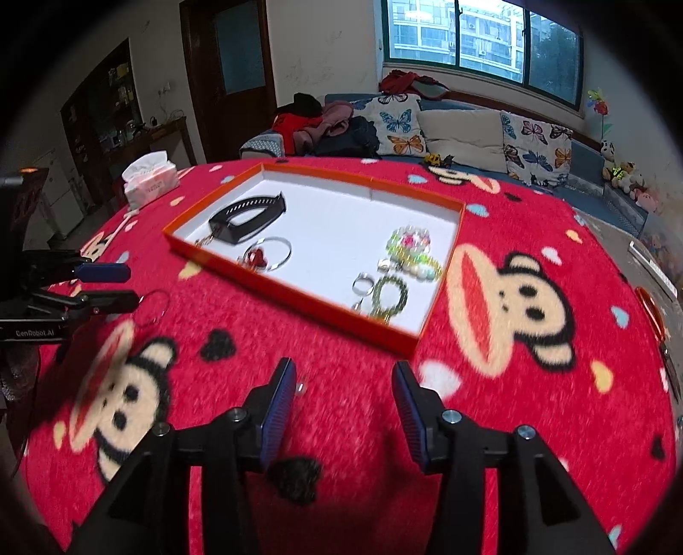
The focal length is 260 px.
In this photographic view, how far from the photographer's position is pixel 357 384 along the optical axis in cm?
16.7

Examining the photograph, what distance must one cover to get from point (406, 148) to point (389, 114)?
27.6cm

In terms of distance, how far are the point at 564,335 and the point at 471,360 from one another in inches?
4.05

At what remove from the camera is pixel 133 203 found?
379mm

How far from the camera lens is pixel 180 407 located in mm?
149

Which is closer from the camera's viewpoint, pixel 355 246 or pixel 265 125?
pixel 355 246

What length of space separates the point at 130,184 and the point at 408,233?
0.531 meters

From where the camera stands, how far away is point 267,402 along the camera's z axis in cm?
8.7

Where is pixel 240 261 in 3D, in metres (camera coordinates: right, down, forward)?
(-0.102, -0.035, 0.250)

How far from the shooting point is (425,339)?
0.187 metres

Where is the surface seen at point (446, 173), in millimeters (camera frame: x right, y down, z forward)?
(180, -211, 394)

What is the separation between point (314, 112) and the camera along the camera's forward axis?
50.63 inches

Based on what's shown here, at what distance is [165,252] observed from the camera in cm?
27.8

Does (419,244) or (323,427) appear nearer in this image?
(323,427)

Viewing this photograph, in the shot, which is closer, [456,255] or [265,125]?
[456,255]

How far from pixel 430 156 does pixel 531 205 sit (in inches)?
47.13

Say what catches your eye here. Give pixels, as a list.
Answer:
- sofa (587,168)

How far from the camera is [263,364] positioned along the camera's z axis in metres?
0.178
